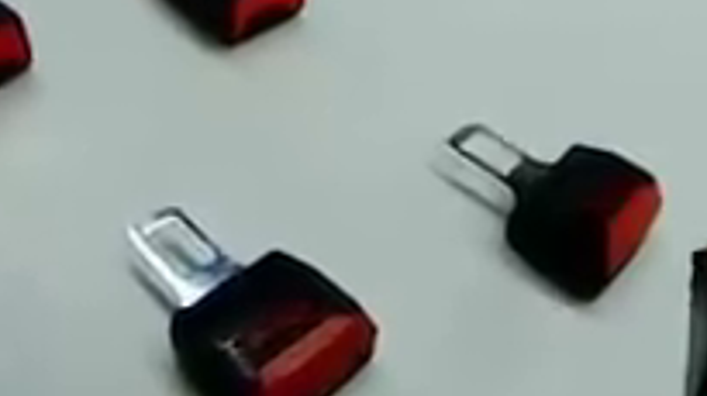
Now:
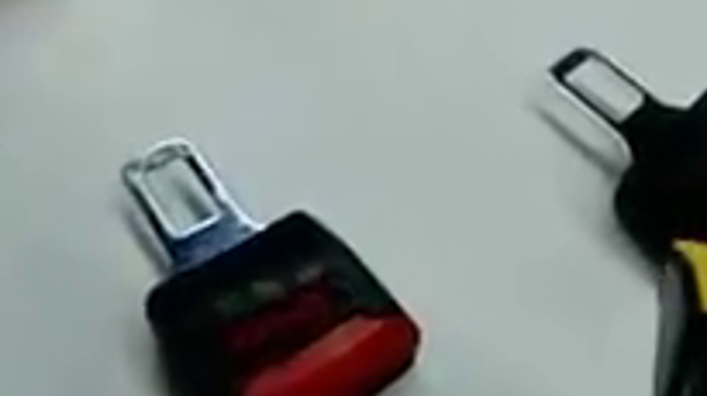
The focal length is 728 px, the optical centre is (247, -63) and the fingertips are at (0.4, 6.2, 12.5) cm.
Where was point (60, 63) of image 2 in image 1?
[49, 153]
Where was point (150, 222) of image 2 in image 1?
[154, 271]
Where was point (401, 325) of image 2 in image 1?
[364, 322]
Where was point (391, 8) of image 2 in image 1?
[316, 101]
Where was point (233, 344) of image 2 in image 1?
[248, 342]
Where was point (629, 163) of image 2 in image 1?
[514, 206]
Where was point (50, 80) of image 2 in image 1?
[42, 168]
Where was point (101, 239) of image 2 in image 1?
[113, 289]
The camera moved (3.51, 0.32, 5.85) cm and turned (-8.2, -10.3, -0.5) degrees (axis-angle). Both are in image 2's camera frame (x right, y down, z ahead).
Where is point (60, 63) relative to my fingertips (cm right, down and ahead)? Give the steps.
Same point in image 1: (49, 153)
Lens distortion: large, but it mostly cancels out here
Corrected for the turn = (49, 153) rotated by (8.2, 10.3, 0.5) degrees = (187, 37)
Parallax in x = 187 - 60 = 127 px
Pixels from centre = 187 - 247 = -60 px
Depth = (focal length * move right - pixels from centre * move ahead) / parallax = (728 * 3.51 - (-60) * 5.85) / 127 = (2555.28 - (-351)) / 127 = 2906.28 / 127 = 22.9 cm
Right of the camera: about -6.1 cm
Down from the camera: about 4.1 cm
From the fingertips = (right, down, depth) - fingertips = (-6.1, 4.1, 22.9) - (0.4, 6.2, 12.5) = (-6.5, -2.1, 10.4) cm
If I closed now, would that point be between the fingertips? no
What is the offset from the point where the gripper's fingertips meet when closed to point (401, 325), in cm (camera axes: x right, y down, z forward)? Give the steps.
Same point in image 1: (364, 322)
Lens distortion: too large to triangulate
Depth by eye: about 13.6 cm
Right of the camera: about 3.3 cm
Down from the camera: about 8.2 cm
From the fingertips = (right, down, depth) - fingertips = (3.3, 8.2, 13.6) - (0.4, 6.2, 12.5) = (2.9, 2.0, 1.1) cm
If I closed now, would that point be between the fingertips? no
